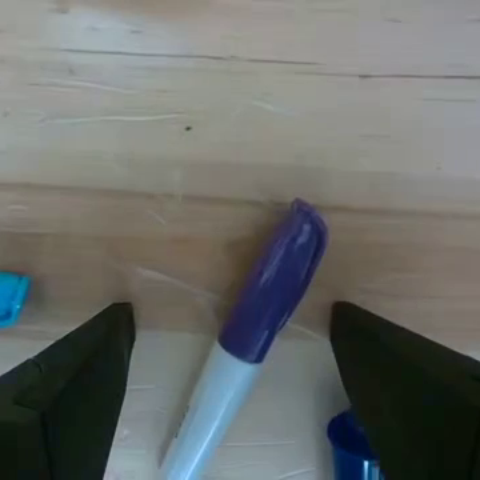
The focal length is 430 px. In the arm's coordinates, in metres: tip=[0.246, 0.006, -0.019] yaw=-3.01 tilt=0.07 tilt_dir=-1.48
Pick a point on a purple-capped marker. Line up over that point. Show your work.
Purple-capped marker: pixel (284, 271)
Where the gripper would land: (230, 316)
Offset right in the image ~ 0.011 m
Offset up in the image ~ 0.016 m
Image right, in the arm's axes = (cos(yaw), sin(yaw)) = (cos(-3.01), sin(-3.01)) = (-0.991, -0.131)
Image up, in the arm's axes = (-sin(yaw), cos(yaw)) = (0.131, -0.991)
Move = offset right * image right + offset up * image up = 0.011 * (-0.991, -0.131) + 0.016 * (0.131, -0.991) = (-0.009, -0.017) m
Goal = tip + move = (0.246, 0.006) + (-0.009, -0.017) = (0.237, -0.011) m
Distance to move = sqrt((-0.009)**2 + (-0.017)**2) = 0.019 m
Lined up before moving (within 0.02 m)? 0.019 < 0.02, so yes
